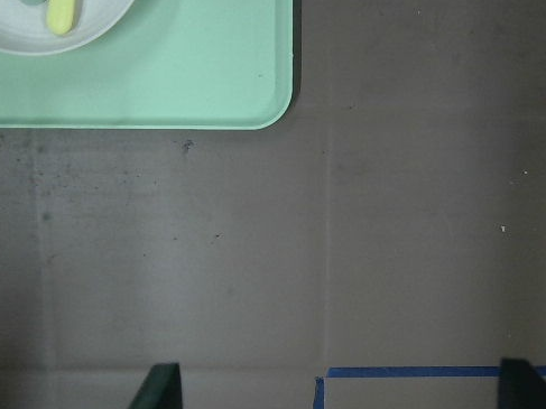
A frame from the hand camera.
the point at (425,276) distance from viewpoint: 461 mm
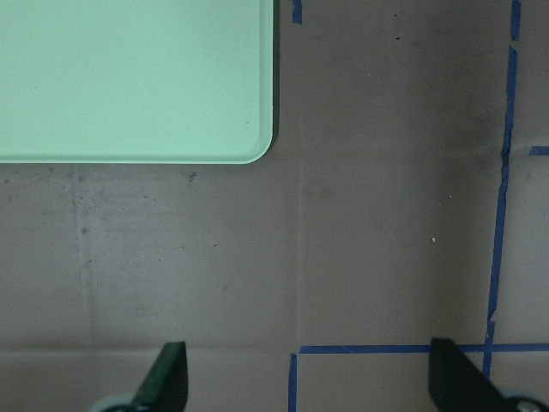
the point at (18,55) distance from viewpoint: 416 mm
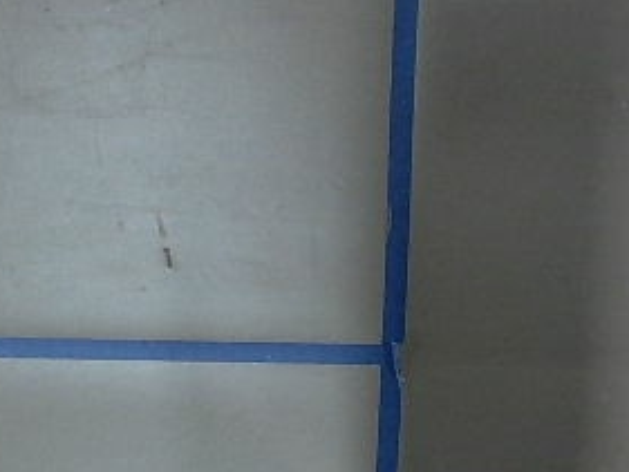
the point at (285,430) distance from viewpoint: 493 mm
